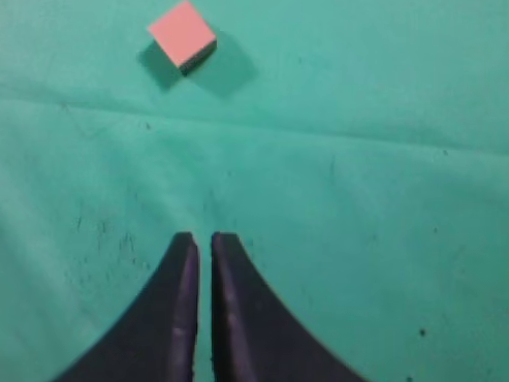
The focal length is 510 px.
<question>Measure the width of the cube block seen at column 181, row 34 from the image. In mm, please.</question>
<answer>31</answer>
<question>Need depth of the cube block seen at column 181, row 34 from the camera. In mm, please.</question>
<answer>306</answer>
